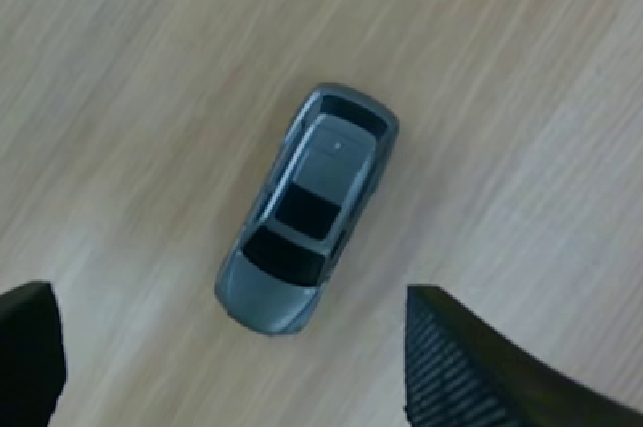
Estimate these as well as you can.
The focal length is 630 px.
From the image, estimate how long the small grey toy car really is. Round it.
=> 7 centimetres
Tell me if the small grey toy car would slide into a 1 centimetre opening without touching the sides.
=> no
